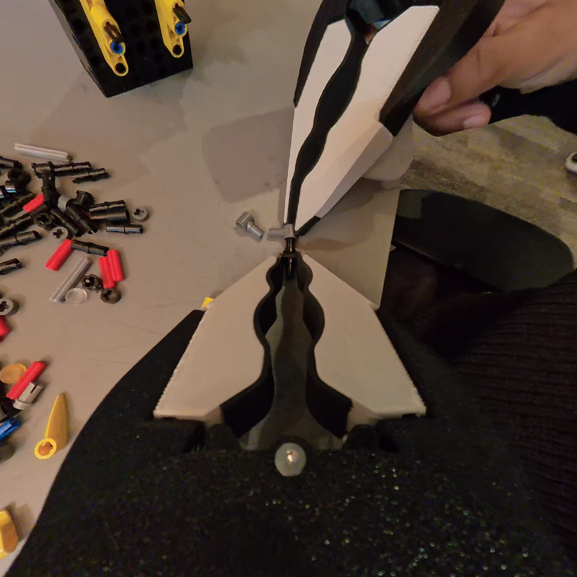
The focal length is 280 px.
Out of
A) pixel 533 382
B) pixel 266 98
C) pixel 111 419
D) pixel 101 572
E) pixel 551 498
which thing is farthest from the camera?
pixel 266 98

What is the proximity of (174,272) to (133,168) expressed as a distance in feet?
0.21

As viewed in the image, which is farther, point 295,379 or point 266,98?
point 266,98

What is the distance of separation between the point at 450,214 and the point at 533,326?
173 mm

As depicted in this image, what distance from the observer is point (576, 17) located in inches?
4.74

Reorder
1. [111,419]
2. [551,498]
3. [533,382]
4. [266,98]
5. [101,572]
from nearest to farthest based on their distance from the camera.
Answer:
[101,572], [111,419], [551,498], [533,382], [266,98]

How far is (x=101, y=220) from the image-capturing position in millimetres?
140

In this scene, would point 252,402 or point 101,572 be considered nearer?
point 101,572

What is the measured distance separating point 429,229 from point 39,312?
1.033 feet

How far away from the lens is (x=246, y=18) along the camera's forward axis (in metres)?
0.19

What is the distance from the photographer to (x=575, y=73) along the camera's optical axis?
14.0 cm

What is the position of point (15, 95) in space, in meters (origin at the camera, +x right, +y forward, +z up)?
(-0.146, 0.148, 0.104)

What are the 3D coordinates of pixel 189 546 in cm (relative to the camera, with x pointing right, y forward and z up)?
(-1.5, 4.3, -3.9)

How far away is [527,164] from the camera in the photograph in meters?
1.25

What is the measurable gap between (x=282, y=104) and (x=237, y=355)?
0.571 feet

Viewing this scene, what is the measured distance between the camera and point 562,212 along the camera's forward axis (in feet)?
4.02

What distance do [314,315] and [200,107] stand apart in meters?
0.15

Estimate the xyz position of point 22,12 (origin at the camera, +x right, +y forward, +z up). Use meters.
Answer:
(-0.154, 0.159, 0.160)

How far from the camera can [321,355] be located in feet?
0.26

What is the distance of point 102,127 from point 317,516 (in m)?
0.20

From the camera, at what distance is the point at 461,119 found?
154 millimetres

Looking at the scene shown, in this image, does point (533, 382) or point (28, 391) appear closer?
point (28, 391)

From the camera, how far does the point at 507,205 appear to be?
3.862ft
